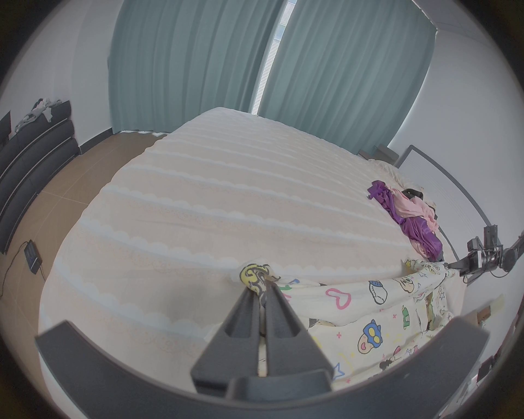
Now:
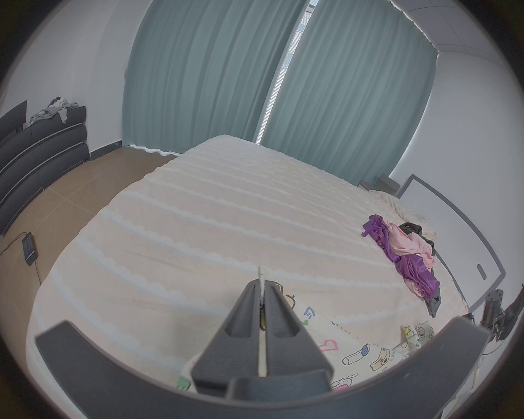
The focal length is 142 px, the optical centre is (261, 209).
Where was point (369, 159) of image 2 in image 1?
[368, 129]
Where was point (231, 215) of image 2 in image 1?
[244, 177]
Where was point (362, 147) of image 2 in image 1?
[360, 116]
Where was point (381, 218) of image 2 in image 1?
[383, 183]
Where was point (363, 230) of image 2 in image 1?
[368, 193]
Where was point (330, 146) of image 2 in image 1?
[328, 115]
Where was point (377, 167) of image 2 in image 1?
[375, 137]
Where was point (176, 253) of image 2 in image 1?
[196, 215]
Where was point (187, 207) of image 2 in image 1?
[199, 172]
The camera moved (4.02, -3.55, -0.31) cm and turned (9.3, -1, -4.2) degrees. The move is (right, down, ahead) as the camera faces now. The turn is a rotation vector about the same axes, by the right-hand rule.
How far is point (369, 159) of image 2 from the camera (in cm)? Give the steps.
Same point in image 1: (368, 129)
Lens distortion: too large to triangulate
Estimated depth ≈ 144.5 cm
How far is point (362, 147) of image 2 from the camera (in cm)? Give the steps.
Same point in image 1: (360, 116)
Lens distortion: too large to triangulate
Estimated depth ≈ 134.7 cm
